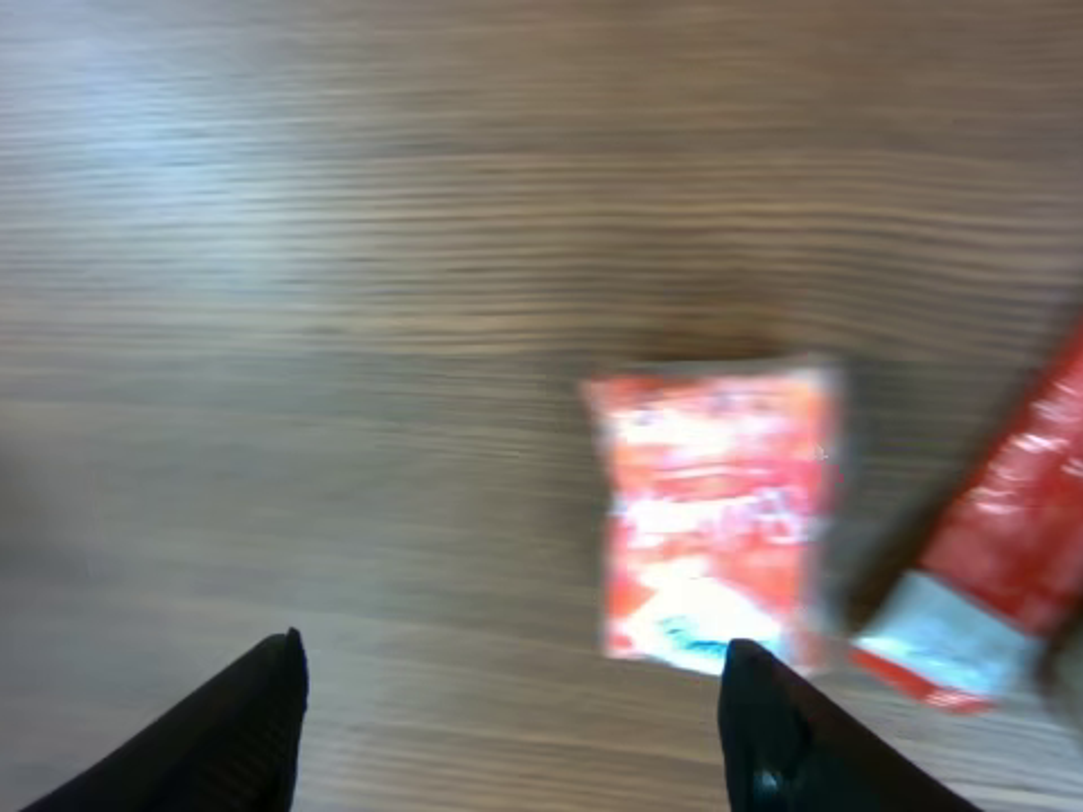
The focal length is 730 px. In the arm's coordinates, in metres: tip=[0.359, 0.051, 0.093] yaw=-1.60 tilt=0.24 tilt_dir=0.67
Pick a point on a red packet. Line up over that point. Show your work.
Red packet: at (1032, 526)
Where the gripper would land: (576, 440)
Gap right in the picture ≈ 0.110 m
Gap up in the picture ≈ -0.013 m
Picture right, in the arm's axes = (cos(yaw), sin(yaw)) = (cos(-1.60), sin(-1.60)) = (-0.029, -1.000)
Picture up, in the arm's axes = (-sin(yaw), cos(yaw)) = (1.000, -0.029)
Move = gap right * picture right + gap up * picture up = 0.110 * (-0.029, -1.000) + (-0.013) * (1.000, -0.029) = (-0.016, -0.110) m
Target = tip + move = (0.359, 0.051) + (-0.016, -0.110) = (0.343, -0.059) m
Length of the move = sqrt((-0.016)^2 + (-0.110)^2) = 0.111 m
Lined up to begin with (within 0.02 m)? 0.111 >= 0.02, so no
